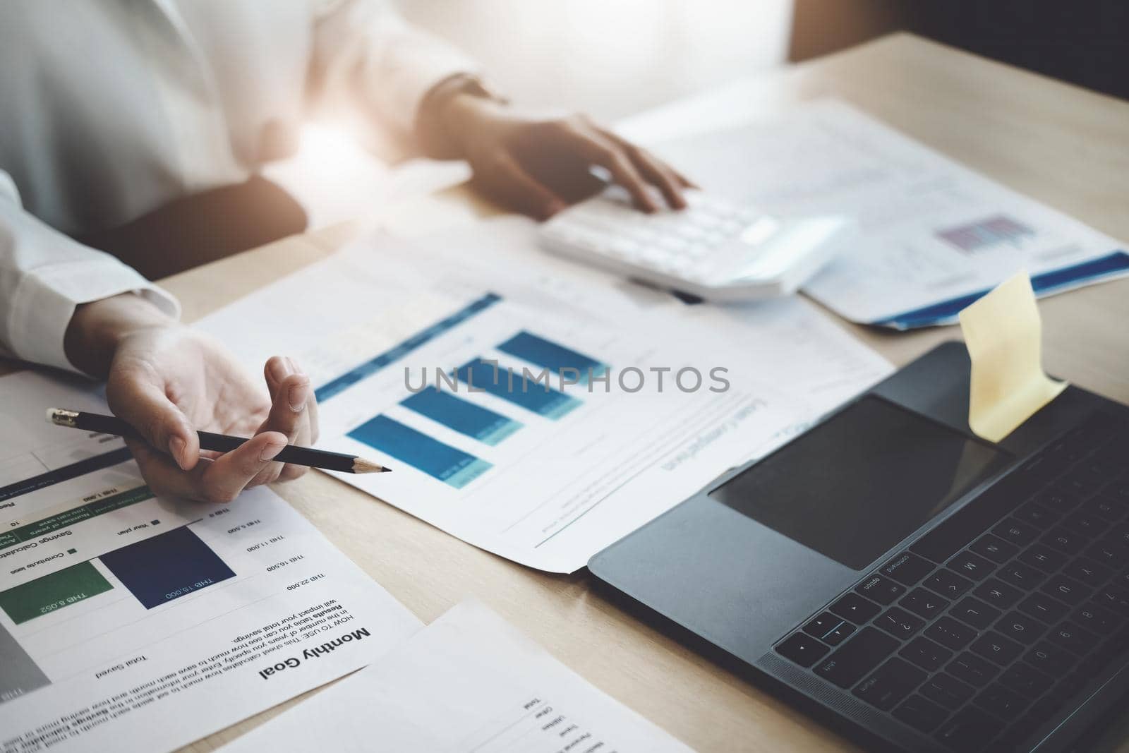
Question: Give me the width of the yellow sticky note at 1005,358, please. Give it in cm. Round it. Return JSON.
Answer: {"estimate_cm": 5}

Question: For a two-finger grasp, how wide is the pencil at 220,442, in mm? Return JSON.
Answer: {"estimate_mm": 8}

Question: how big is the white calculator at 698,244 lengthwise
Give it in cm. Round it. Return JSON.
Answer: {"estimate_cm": 17}

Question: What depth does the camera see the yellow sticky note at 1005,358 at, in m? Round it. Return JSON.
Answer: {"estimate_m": 0.75}

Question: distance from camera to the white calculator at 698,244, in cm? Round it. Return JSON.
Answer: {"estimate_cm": 90}

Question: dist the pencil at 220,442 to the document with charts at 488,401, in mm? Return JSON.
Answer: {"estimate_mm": 138}

